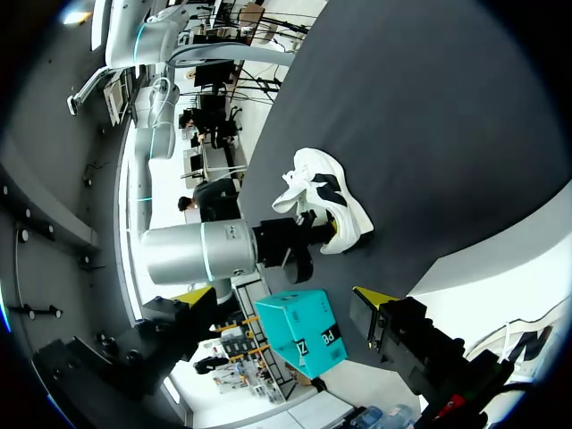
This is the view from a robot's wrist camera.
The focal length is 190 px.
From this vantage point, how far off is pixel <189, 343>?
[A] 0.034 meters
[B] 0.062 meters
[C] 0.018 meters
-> B
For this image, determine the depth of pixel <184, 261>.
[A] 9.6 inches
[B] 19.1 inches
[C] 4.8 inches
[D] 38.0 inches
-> A
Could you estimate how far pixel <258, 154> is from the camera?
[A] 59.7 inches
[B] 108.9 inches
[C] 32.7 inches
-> C
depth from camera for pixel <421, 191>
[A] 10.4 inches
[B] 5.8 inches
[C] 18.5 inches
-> A
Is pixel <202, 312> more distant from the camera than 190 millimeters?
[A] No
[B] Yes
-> A
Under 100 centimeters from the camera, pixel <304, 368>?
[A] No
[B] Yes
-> B
